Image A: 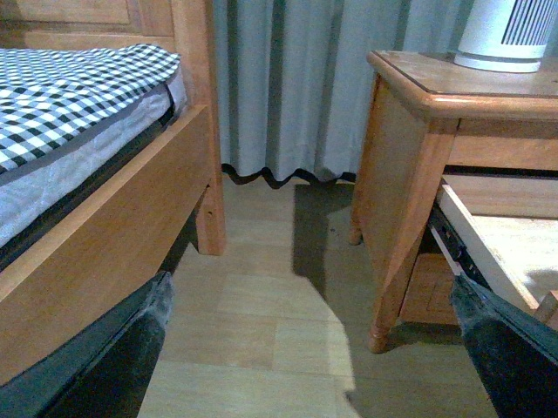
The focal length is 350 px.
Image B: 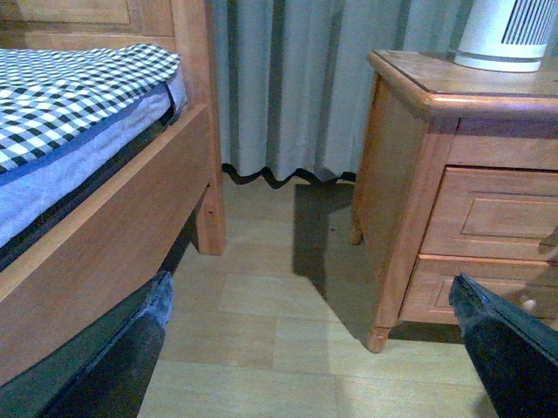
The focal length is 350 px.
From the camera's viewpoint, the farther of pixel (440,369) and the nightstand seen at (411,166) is pixel (440,369).
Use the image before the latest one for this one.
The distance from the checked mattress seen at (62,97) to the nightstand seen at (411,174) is 42.4cm.
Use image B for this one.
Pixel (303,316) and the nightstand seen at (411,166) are 40.2cm apart.
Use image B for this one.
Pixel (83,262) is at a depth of 31.1cm.
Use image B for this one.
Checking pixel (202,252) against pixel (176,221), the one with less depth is pixel (176,221).
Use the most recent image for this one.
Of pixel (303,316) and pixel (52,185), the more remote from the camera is pixel (303,316).
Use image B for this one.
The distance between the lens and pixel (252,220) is 103.7cm.
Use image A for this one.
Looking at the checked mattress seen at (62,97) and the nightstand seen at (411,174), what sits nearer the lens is the checked mattress.
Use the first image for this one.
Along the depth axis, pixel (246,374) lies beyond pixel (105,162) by 21.3cm.
